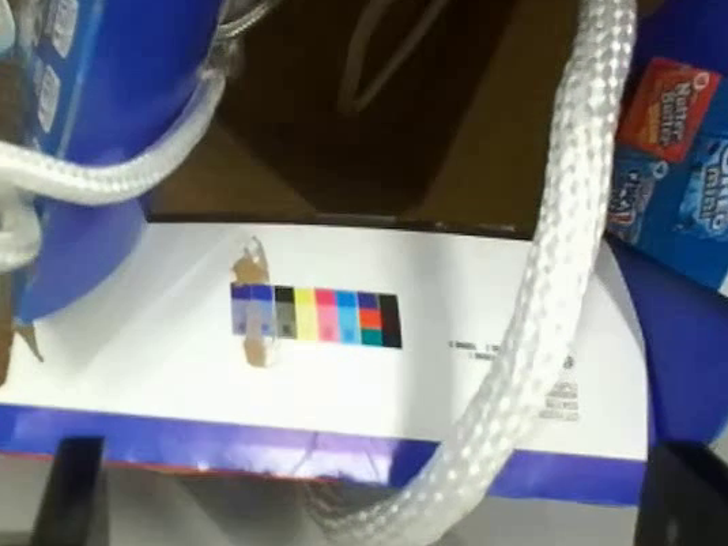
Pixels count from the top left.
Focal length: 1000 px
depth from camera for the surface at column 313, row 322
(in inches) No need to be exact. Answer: approx. 9 inches
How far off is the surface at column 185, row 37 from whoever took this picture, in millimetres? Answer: approx. 196 millimetres
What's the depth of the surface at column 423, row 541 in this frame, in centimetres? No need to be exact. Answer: approx. 22 centimetres
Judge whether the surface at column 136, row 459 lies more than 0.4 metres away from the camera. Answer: nope
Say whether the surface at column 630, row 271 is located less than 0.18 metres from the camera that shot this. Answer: nope
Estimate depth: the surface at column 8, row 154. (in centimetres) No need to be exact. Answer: approx. 16 centimetres
